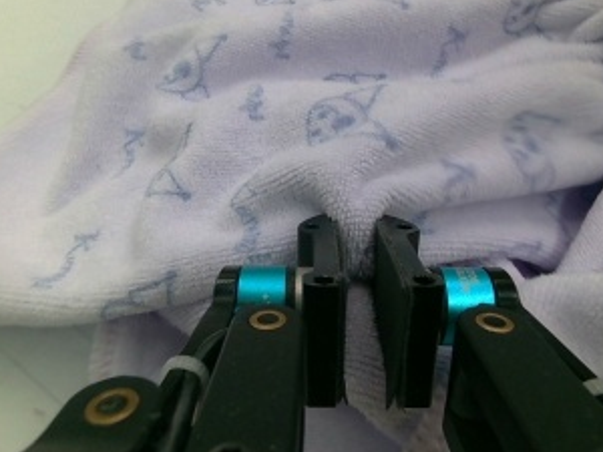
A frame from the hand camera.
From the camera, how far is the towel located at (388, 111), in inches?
5.9 inches
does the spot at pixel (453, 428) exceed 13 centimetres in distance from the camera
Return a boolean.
false
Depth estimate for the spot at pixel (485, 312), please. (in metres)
0.073 metres
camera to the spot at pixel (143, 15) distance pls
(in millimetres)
186 millimetres
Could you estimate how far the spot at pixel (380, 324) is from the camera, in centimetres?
9.6 centimetres
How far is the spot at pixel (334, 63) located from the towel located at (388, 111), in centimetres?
3.7 centimetres
